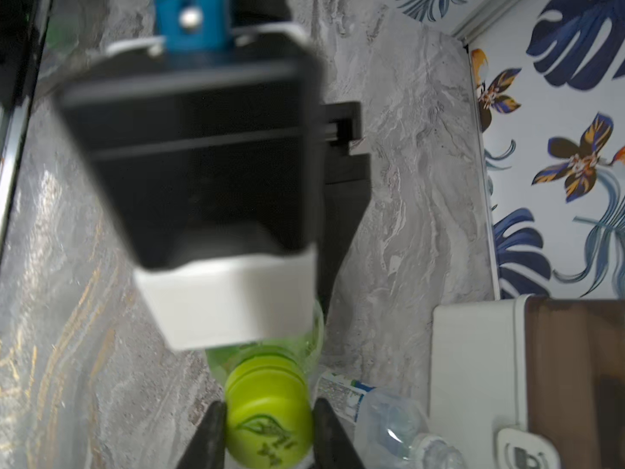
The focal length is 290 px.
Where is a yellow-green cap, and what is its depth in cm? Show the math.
Position in the image: (265, 389)
Endpoints: (227, 414), (311, 412)
Apparent span = √((311 - 227)² + (414 - 412)²) = 84 px
Physical span ≈ 2.5 cm
Depth = focal length · physical span / apparent span = 290 · 2.5 / 84 = 8.6 cm
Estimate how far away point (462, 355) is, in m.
0.396
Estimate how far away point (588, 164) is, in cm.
45.9
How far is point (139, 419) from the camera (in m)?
0.295
